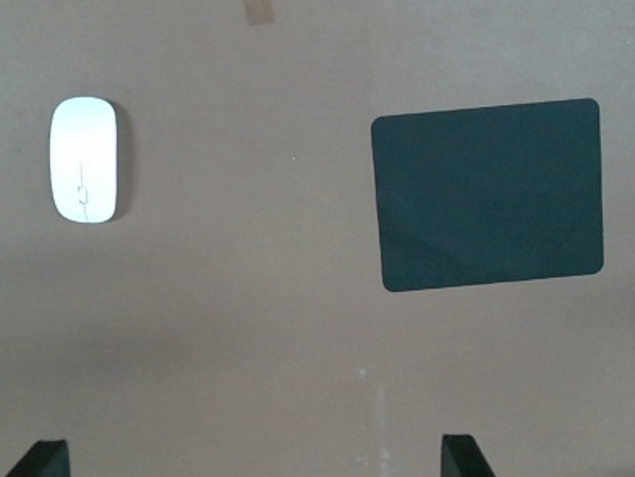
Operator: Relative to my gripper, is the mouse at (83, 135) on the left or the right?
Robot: Left
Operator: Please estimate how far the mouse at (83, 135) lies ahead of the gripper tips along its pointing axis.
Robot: 0.399 m
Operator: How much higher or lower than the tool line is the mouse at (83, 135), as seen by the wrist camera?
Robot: 0.095 m up
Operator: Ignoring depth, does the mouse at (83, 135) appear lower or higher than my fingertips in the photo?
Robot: Higher
